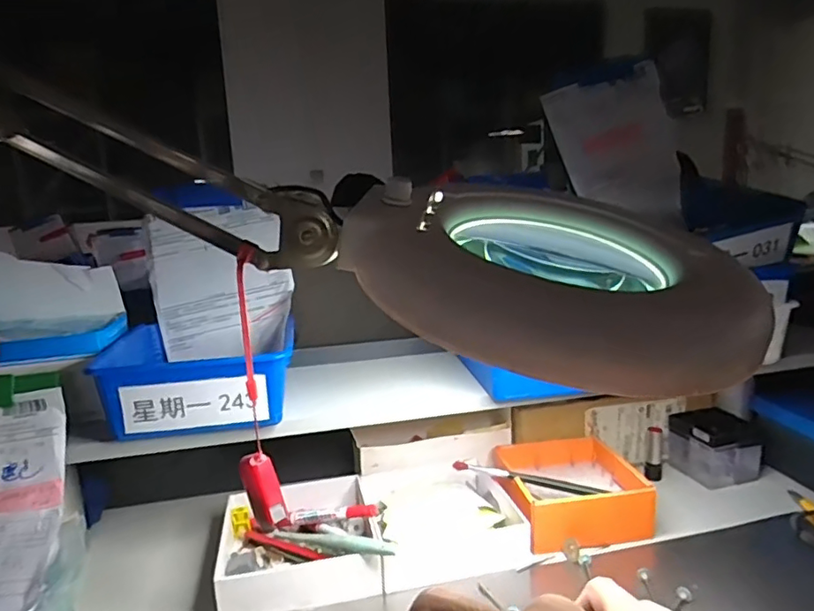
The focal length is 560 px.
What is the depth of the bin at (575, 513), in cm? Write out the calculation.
Opposite edges: (498, 484), (654, 485)
Actual size across the line of sight ≈ 15.7 cm
Size in the image = √((654 − 498)² + (485 − 484)²) = 156 px
Depth = focal length × actual size / size in the image = 560 × 15.7 / 156 = 56.4 cm
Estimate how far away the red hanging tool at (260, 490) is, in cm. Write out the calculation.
Opposite edges: (250, 453), (275, 526)
Actual size across the line of sight ≈ 5.1 cm
Size in the image = √((275 − 250)² + (526 − 453)²) = 77 px
Depth = focal length × actual size / size in the image = 560 × 5.1 / 77 = 37.1 cm
